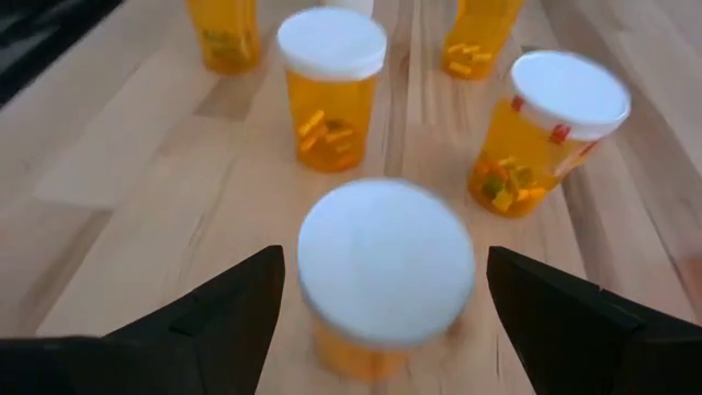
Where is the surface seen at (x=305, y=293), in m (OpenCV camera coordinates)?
(-0.012, 0.022, 0.083)

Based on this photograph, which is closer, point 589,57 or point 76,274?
point 76,274

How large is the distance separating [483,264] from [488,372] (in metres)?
0.046

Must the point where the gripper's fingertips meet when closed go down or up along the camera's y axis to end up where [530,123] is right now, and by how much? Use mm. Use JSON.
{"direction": "up", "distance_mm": 47}

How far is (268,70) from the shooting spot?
0.238 meters

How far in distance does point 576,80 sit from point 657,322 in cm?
11.0

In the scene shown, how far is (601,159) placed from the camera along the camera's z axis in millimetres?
210

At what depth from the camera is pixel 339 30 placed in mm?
150

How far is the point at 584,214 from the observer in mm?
184

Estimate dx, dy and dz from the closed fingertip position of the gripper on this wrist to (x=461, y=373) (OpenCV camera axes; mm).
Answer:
(29, 47, 25)

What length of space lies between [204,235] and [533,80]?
0.153 meters

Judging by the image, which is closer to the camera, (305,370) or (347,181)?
(305,370)

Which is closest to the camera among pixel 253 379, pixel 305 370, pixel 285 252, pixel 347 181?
pixel 253 379

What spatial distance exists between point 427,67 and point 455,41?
0.027 metres

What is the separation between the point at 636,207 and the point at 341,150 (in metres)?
0.161

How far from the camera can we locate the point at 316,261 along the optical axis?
0.281 ft

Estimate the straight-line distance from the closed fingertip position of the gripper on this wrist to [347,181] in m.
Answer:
0.083

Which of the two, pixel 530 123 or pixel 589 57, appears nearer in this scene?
pixel 530 123

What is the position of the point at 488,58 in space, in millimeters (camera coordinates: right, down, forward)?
(89, -95, 240)

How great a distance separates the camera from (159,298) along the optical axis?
0.142 meters

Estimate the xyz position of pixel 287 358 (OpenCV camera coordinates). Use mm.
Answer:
(-26, 59, 133)

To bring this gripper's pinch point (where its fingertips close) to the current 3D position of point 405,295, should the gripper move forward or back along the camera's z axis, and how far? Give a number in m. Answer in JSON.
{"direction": "back", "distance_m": 0.026}

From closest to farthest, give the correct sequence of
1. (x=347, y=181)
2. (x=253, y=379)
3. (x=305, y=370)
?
(x=253, y=379) → (x=305, y=370) → (x=347, y=181)

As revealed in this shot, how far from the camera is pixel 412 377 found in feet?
0.432

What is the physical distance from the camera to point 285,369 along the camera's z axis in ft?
0.427

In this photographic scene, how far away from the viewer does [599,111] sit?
0.130m

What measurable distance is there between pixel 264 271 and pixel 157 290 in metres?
0.083
